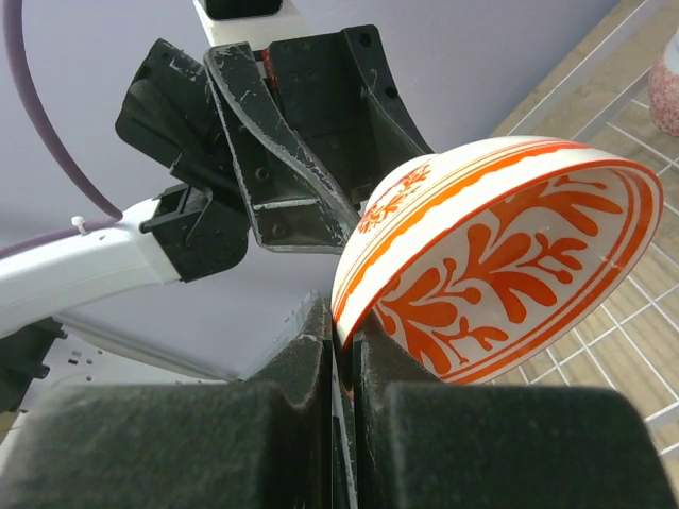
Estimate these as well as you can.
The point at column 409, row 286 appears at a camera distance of 157 mm.
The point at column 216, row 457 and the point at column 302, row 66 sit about 221 mm from each other.
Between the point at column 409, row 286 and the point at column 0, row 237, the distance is 707 mm.
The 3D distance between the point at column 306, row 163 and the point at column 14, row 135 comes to 555 mm.
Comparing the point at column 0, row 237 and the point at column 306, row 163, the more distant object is the point at column 0, row 237.
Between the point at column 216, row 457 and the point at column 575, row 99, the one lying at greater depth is the point at column 575, row 99.
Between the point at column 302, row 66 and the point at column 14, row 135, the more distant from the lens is the point at column 14, row 135.
